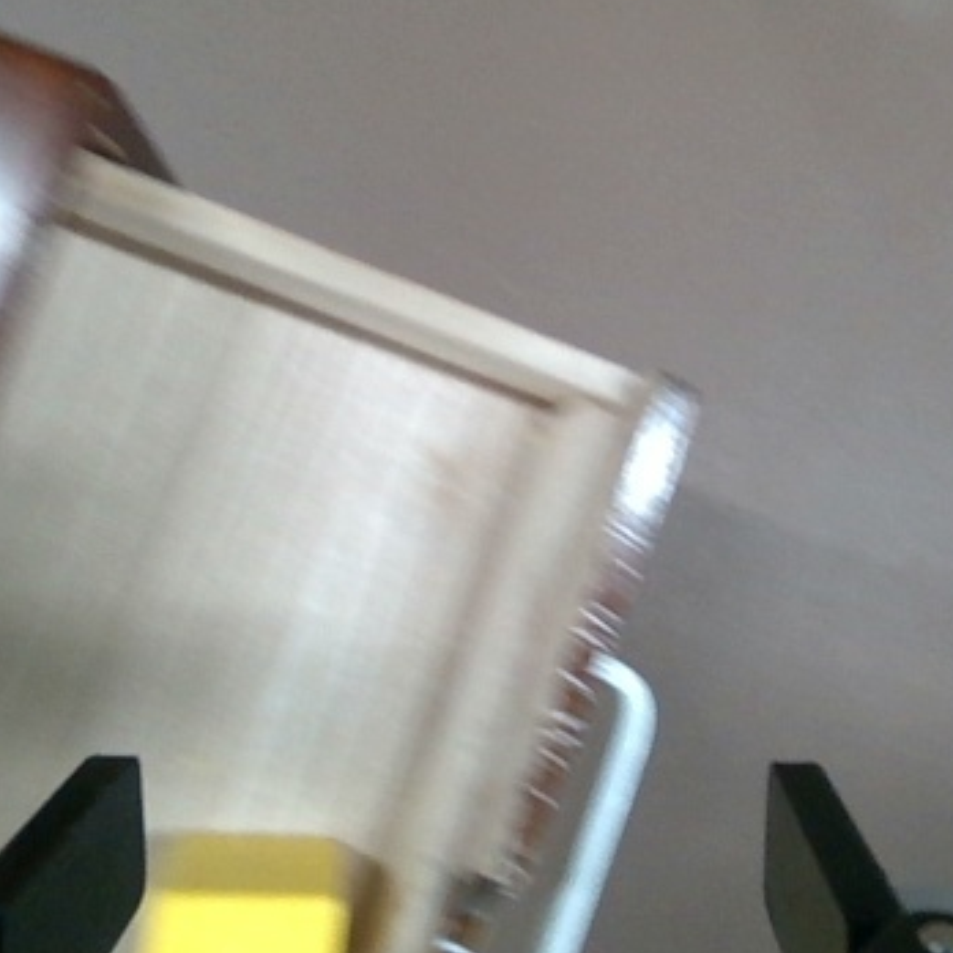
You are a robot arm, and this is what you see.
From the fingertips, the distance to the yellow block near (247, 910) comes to 171mm.
